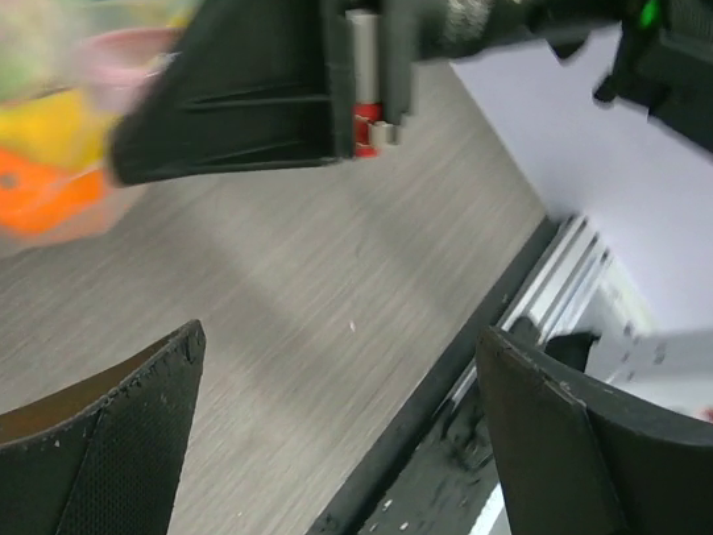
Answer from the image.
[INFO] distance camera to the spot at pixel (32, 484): 6.6 centimetres
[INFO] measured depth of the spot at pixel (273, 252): 48.4 centimetres
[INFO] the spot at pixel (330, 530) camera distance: 46.5 centimetres
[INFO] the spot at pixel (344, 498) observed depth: 47.7 centimetres
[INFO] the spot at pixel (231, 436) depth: 42.8 centimetres
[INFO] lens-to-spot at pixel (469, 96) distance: 68.0 centimetres
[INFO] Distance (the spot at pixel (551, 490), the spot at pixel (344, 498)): 42.1 centimetres
